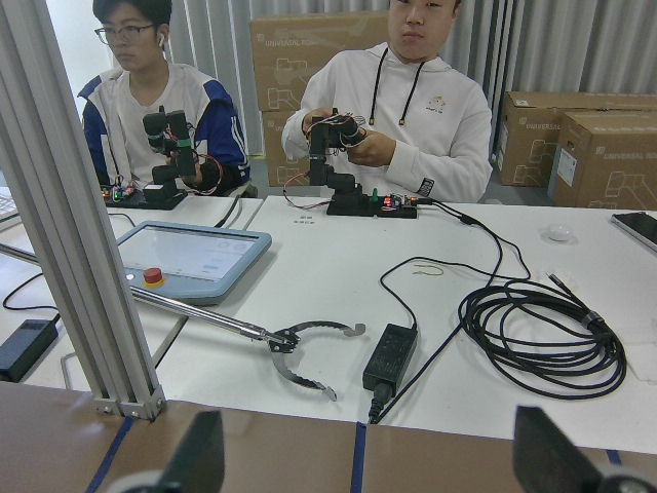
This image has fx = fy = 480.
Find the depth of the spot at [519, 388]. 61.6 cm
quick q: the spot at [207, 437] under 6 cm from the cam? No
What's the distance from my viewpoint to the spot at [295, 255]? 91.4 cm
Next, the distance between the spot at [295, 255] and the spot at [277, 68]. 207.0 cm
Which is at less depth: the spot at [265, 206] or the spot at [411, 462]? The spot at [411, 462]
